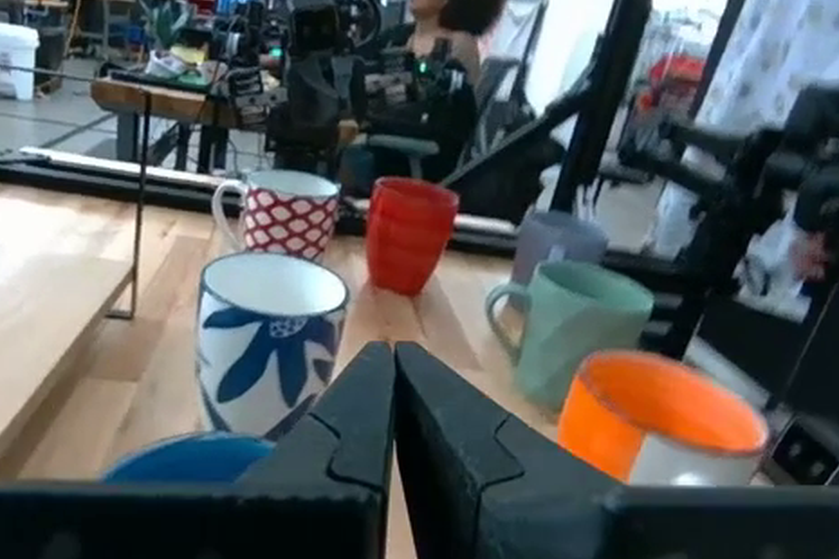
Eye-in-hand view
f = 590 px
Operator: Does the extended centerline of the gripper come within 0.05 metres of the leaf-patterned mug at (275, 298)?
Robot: Nope.
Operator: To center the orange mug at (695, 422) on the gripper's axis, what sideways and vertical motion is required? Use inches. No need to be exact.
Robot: Right 7 inches, down 5 inches.
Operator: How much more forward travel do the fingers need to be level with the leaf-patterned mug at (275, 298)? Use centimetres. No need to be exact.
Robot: 22 centimetres.
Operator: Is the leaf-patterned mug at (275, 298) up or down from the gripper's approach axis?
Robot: Down.
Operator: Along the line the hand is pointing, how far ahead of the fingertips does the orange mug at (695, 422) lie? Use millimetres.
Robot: 168 millimetres.
